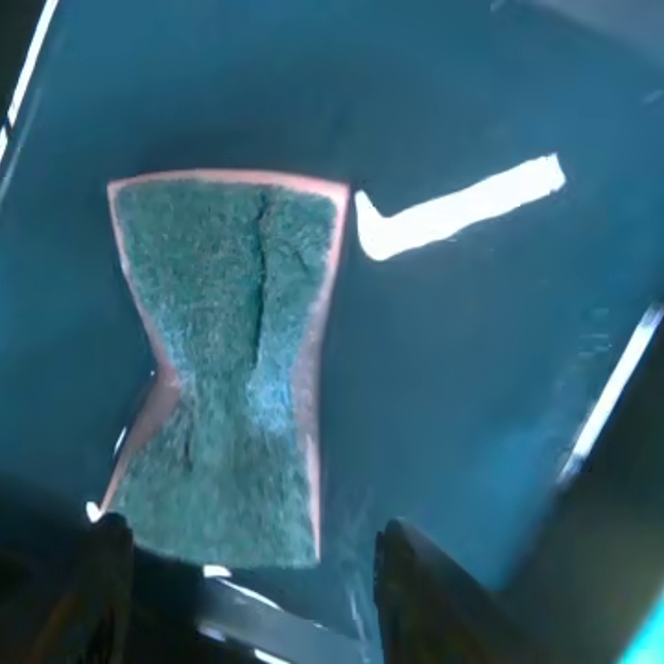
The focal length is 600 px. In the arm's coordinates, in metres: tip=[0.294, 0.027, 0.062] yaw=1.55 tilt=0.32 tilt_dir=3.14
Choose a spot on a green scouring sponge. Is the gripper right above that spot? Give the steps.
Green scouring sponge: at (218, 351)
Spot straight below the gripper: (253, 453)
Gap right in the image: about -0.009 m
Gap up in the image: about 0.025 m
Image right, in the arm's axes = (cos(yaw), sin(yaw)) = (cos(1.55), sin(1.55)) = (0.021, 1.000)
Image up, in the arm's axes = (-sin(yaw), cos(yaw)) = (-1.000, 0.021)
Move = gap right * image right + gap up * image up = -0.009 * (0.021, 1.000) + 0.025 * (-1.000, 0.021) = (-0.025, -0.008) m
Goal = tip + move = (0.294, 0.027) + (-0.025, -0.008) = (0.269, 0.019) m
Length of the move = sqrt((-0.025)^2 + (-0.008)^2) = 0.026 m
Lined up (within 0.02 m)? 0.026 >= 0.02, so no
